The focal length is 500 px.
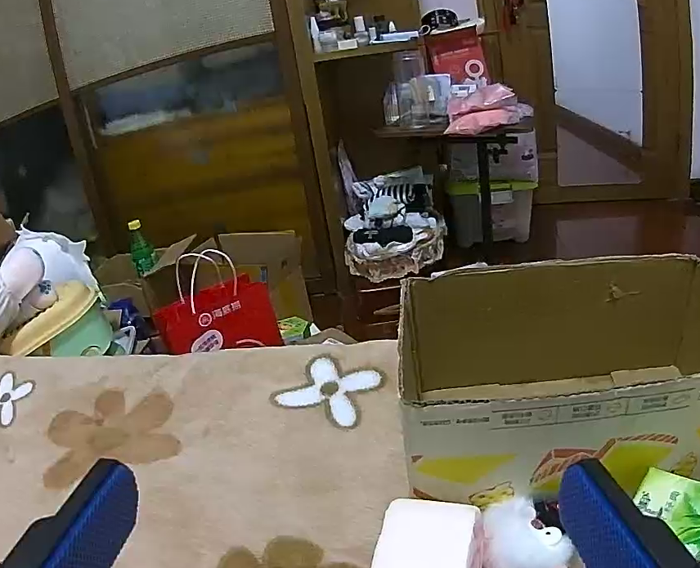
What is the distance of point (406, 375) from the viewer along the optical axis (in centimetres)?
28.1

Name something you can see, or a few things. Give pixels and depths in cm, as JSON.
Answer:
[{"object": "red paper bag", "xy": [216, 320], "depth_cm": 97.2}, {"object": "green tissue pack", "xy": [696, 507], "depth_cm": 19.6}, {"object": "open cardboard box", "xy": [593, 424], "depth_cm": 23.9}]

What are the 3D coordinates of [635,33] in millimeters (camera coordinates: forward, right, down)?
(1602, 1130, -1019)

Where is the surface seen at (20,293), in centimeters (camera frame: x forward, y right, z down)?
(72.0, -55.4, 0.7)

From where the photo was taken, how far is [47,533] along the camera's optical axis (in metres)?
0.070

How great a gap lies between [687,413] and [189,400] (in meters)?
0.412

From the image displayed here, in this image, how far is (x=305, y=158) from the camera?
1.313 metres

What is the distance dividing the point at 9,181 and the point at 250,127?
940 millimetres

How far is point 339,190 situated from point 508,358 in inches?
41.95

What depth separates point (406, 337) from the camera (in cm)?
32.3

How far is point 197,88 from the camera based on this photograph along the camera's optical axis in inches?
52.55

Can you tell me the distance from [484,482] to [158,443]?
0.286 m

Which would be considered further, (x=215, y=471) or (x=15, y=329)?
(x=15, y=329)

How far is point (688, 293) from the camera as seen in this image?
34.0 centimetres

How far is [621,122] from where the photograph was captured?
5.868 feet

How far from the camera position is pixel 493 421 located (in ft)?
0.800

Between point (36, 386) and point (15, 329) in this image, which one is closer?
point (36, 386)

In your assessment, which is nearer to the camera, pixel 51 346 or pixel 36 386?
pixel 36 386
